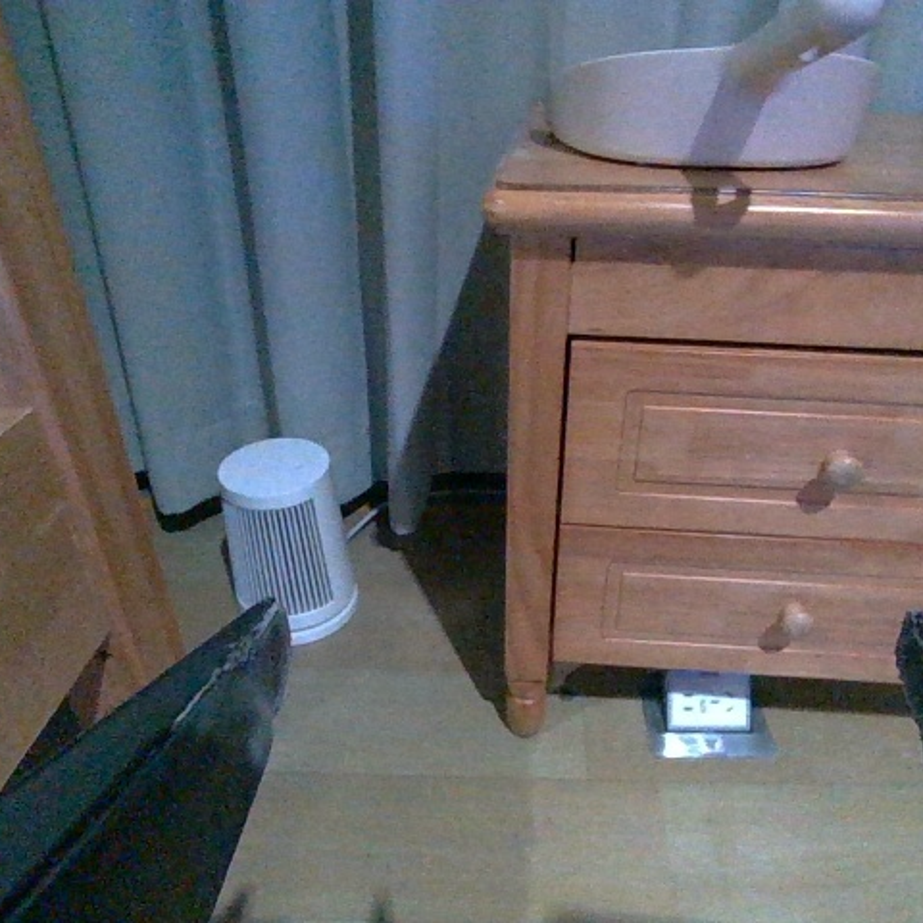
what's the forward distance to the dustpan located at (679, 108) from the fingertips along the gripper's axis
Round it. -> 42cm.
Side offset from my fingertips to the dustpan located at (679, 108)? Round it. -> 8cm to the right to line up with the dustpan located at (679, 108).
